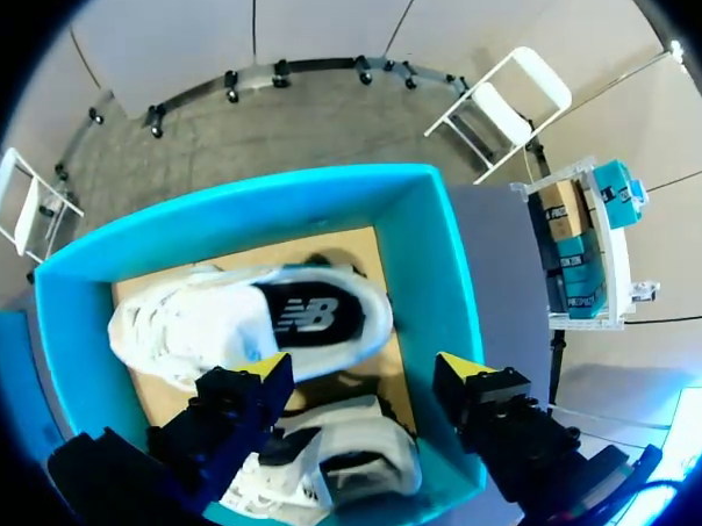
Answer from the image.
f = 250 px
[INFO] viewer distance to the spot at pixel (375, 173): 0.143 m
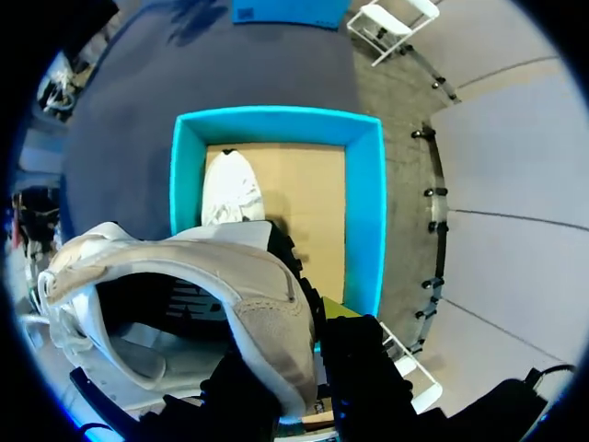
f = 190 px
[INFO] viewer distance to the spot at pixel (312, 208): 0.385 m
